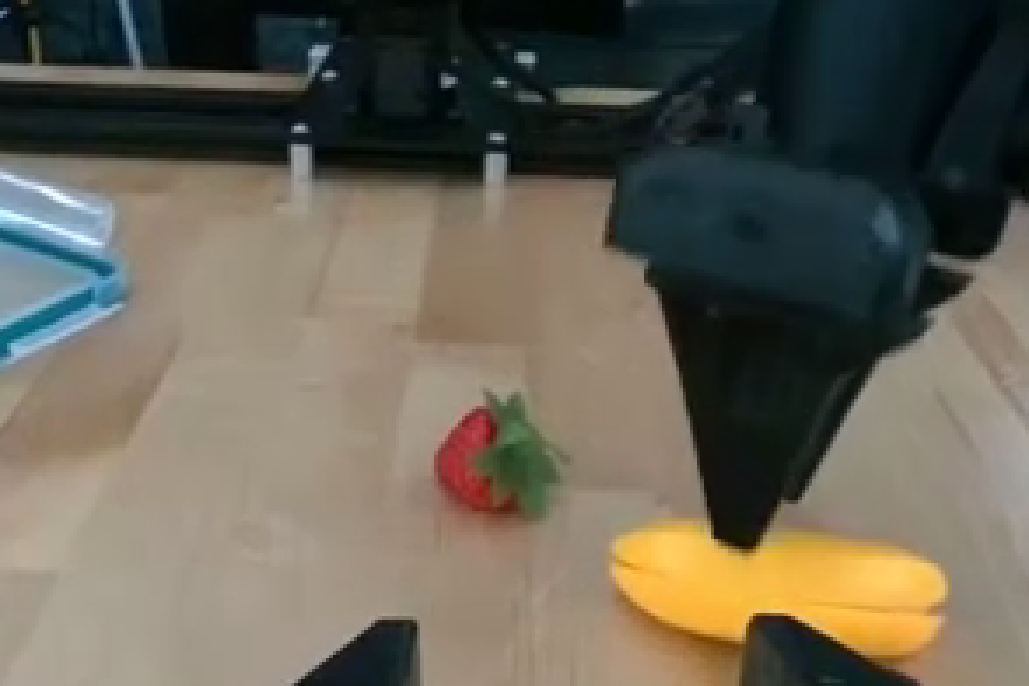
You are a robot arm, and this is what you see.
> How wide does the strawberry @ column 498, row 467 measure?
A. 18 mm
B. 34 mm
B
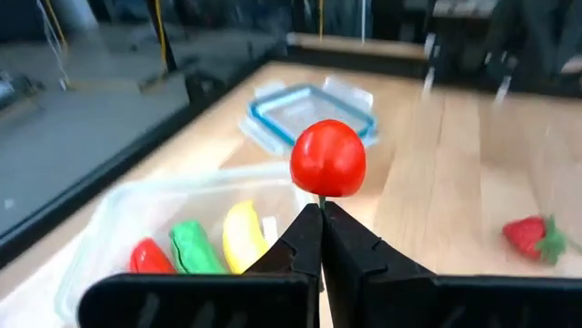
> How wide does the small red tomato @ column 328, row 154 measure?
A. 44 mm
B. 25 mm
B
